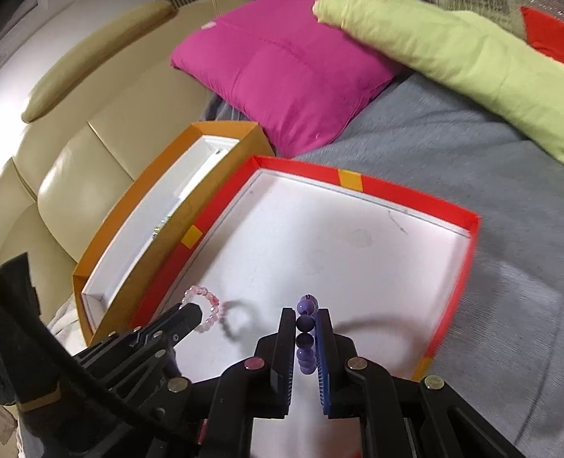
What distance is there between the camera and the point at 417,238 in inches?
7.41

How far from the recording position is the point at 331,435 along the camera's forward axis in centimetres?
12.8

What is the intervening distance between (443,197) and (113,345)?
0.32 metres

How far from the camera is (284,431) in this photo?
14.2cm

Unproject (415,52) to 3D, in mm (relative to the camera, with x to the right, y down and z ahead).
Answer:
(168, -242, 234)

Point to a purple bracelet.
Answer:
(307,329)

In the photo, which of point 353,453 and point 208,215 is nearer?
point 353,453

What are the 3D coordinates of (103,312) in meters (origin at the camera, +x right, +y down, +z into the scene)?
(-0.293, 0.125, 0.310)

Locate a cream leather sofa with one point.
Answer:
(79, 159)

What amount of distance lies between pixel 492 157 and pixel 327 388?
12.23 inches

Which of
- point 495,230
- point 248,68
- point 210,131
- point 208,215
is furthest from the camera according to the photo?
point 210,131

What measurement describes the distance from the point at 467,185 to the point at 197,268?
0.32 m

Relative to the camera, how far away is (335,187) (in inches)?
9.89

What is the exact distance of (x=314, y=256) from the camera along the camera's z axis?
220 millimetres

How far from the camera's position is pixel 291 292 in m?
0.21

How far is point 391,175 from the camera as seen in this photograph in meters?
0.25

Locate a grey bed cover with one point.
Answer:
(521, 248)

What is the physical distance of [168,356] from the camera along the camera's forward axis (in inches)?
4.64

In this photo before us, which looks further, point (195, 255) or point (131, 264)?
point (131, 264)

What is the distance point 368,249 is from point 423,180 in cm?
10.4
